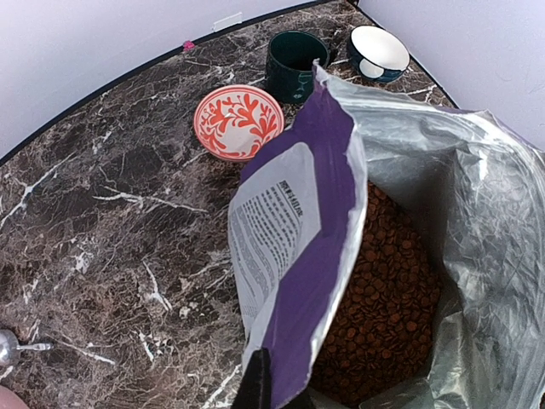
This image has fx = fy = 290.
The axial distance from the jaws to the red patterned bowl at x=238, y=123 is 35.4 cm.
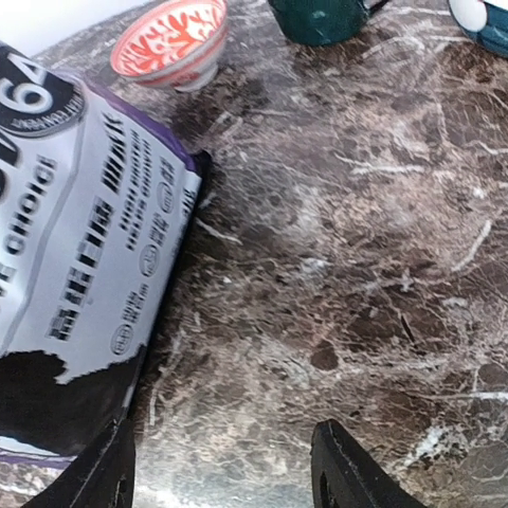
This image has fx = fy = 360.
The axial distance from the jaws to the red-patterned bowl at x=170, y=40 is 32.1 cm.
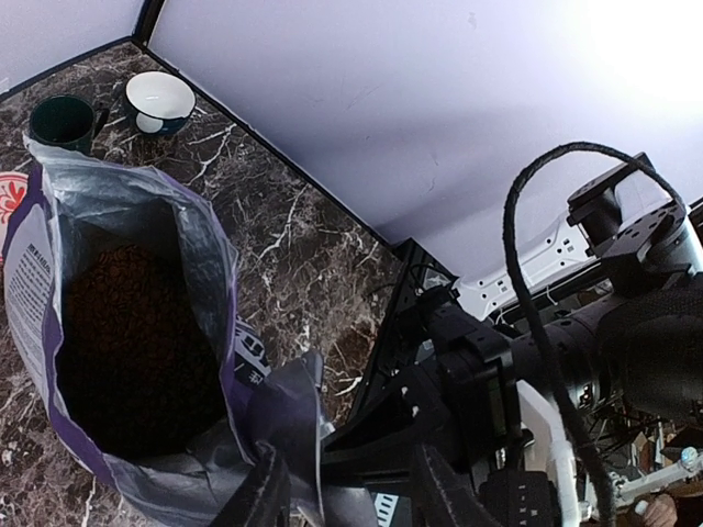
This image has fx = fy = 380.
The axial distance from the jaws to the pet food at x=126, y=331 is 15.0 cm.
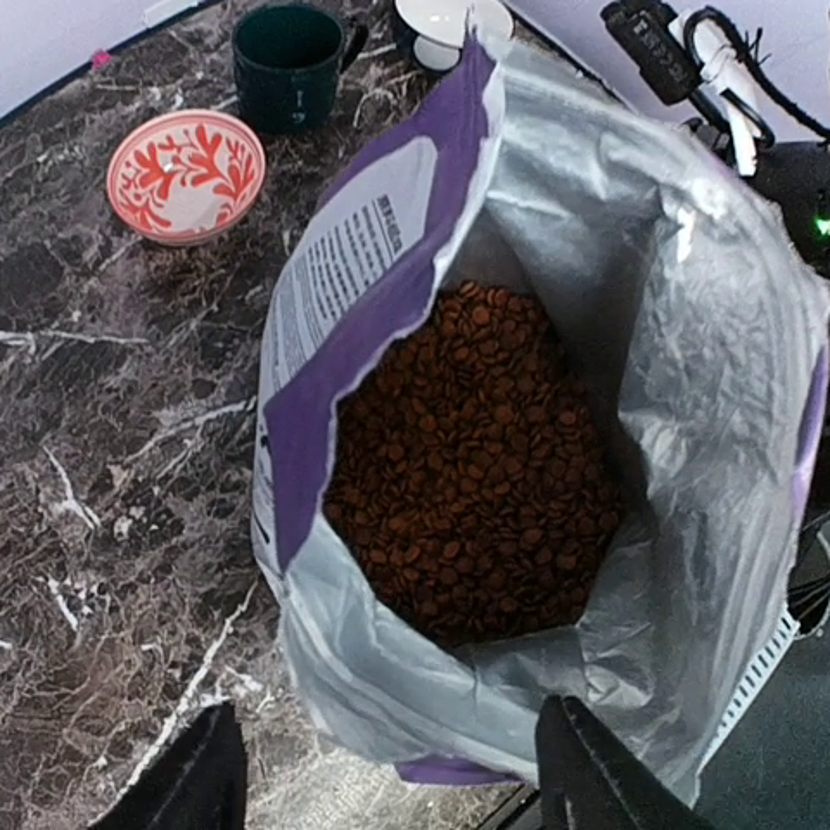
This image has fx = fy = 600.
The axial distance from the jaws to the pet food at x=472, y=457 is 16.7 cm.
